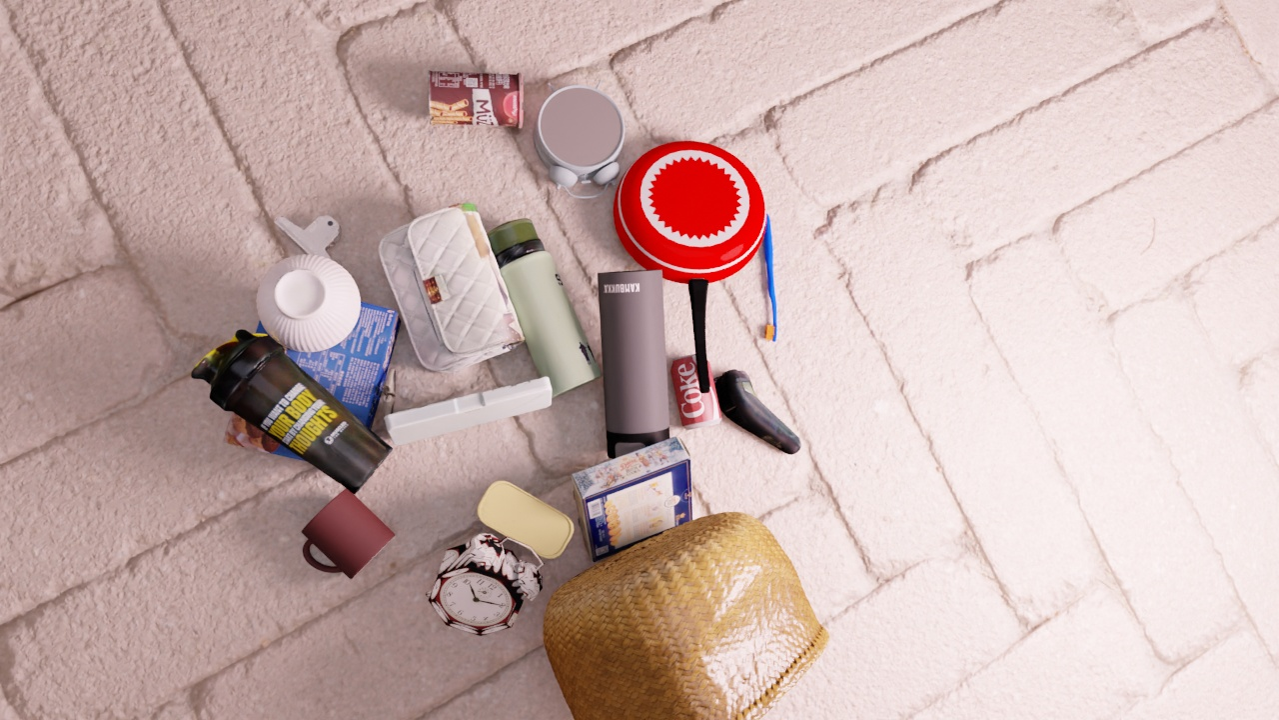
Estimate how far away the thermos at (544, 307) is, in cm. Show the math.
Opposite edges: (504, 223), (577, 387)
Real size across the view ≈ 23.2 cm
Size in the image = sqrt((577 - 504)^2 + (387 - 223)^2) = 180 px
Focal length ≈ 920 px
Depth = focal length * real size / size in the image = 920 * 23.2 / 180 = 118.6 cm
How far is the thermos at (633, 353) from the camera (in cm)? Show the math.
Opposite edges: (629, 271), (639, 449)
Real size across the view ≈ 22.8 cm
Size in the image = sqrt((639 - 629)^2 + (449 - 271)^2) = 178 px
Depth = focal length * real size / size in the image = 920 * 22.8 / 178 = 117.8 cm
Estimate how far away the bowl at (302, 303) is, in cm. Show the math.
Opposite edges: (256, 303), (361, 303)
Real size across the view ≈ 12.3 cm
Size in the image = 361 - 256 = 105 px
Depth = focal length * real size / size in the image = 920 * 12.3 / 105 = 107.8 cm
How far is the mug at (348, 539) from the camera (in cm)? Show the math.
Opposite edges: (369, 509), (312, 567)
Real size across the view ≈ 9.9 cm
Size in the image = sqrt((369 - 312)^2 + (567 - 509)^2) = 81 px
Depth = focal length * real size / size in the image = 920 * 9.9 / 81 = 112.4 cm
